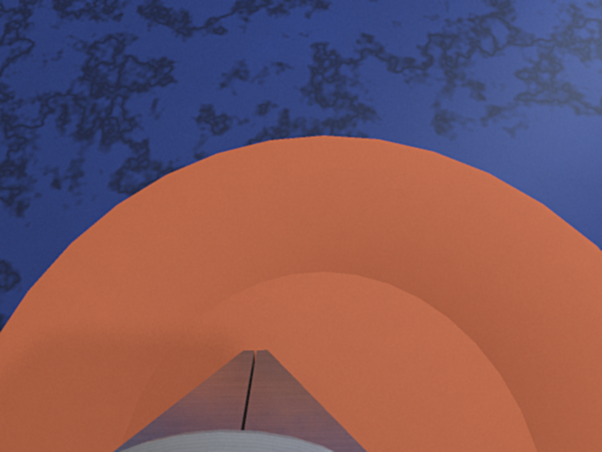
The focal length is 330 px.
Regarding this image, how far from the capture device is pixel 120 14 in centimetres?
16.4

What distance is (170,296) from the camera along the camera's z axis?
0.385 feet

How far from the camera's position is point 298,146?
0.12 meters

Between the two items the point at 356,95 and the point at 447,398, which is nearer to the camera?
the point at 447,398

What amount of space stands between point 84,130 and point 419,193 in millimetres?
146

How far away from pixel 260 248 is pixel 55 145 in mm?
106

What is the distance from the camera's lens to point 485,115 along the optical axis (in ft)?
0.46

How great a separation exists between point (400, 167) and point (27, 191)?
0.507 feet

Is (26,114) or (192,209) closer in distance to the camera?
(192,209)

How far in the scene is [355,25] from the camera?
0.16 m

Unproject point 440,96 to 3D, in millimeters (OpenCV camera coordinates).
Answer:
(61, -57, 144)

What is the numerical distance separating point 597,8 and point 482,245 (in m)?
0.14

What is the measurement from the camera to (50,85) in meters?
0.15

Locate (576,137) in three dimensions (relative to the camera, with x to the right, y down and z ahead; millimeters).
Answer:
(114, -37, 136)

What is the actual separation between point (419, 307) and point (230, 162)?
0.285 ft

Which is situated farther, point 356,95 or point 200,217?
point 356,95

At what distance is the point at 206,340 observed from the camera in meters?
0.12

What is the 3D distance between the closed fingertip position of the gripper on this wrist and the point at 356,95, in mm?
116

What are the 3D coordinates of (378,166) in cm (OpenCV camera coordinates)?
(2.9, -2.2, 12.2)

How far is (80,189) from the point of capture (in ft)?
0.46

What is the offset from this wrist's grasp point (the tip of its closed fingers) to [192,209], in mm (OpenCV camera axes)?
(-25, -51, 11)

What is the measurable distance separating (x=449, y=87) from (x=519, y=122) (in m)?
0.03

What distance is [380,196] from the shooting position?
0.12 meters

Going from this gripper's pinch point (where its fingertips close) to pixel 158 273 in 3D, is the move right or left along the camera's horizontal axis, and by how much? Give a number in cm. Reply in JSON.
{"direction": "left", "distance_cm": 3.6}
